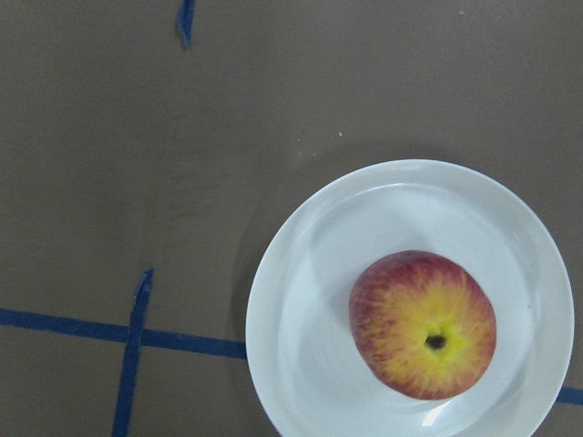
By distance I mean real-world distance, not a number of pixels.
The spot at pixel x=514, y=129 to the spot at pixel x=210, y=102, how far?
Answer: Estimated: 0.18 m.
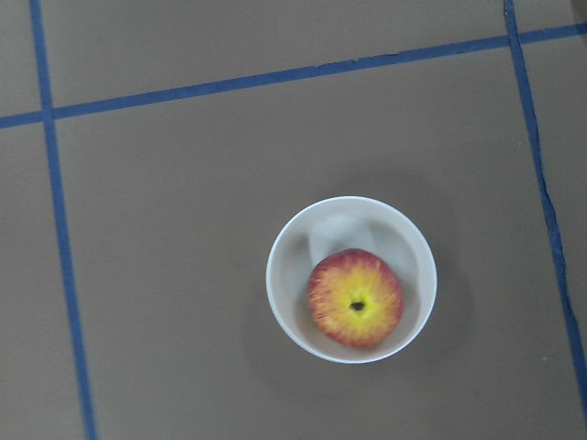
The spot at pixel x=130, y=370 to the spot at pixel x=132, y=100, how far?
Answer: Estimated: 0.25 m.
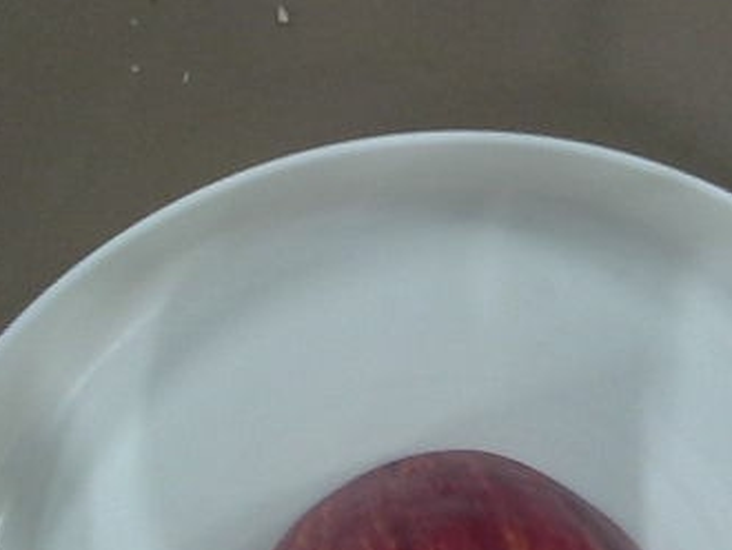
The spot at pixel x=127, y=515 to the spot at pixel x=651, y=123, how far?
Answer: Estimated: 0.11 m.
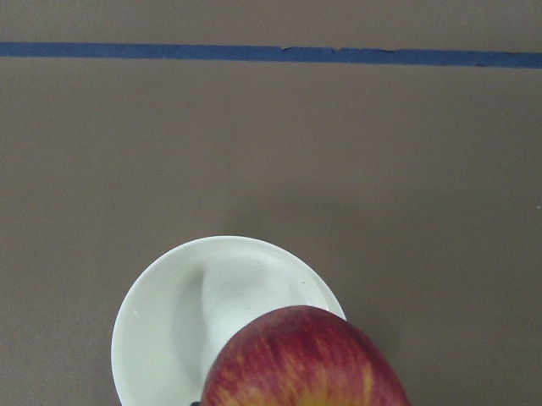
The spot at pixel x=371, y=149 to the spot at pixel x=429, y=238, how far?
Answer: Estimated: 0.06 m.
